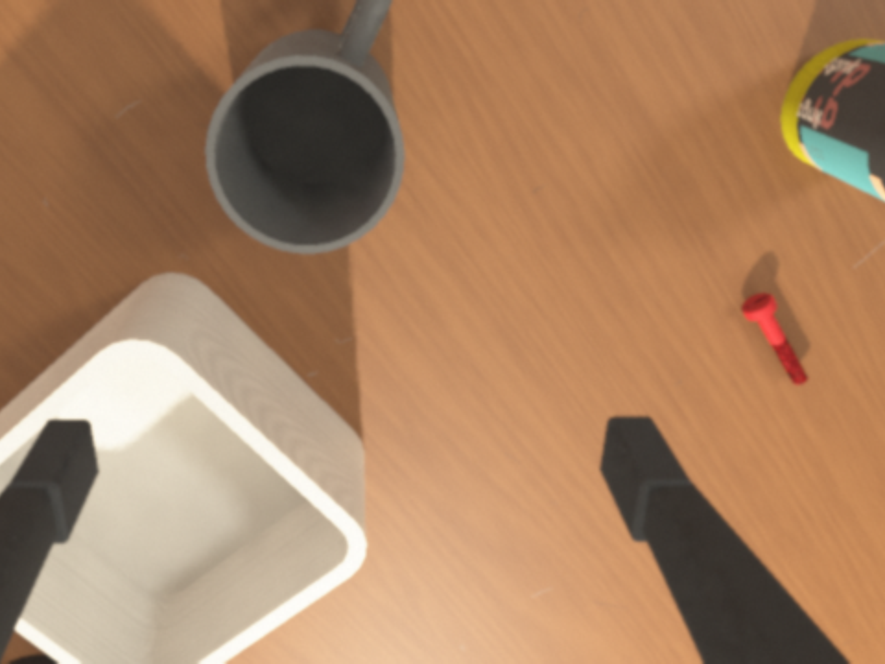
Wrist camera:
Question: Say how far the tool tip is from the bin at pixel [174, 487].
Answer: About 35.9 centimeters straight-line.

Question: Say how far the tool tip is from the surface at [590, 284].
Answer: About 31.6 centimeters straight-line.

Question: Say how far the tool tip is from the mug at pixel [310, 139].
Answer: About 27.7 centimeters straight-line.

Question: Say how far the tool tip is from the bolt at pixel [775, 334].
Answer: About 35.6 centimeters straight-line.

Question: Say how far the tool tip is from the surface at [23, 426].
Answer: About 27.6 centimeters straight-line.

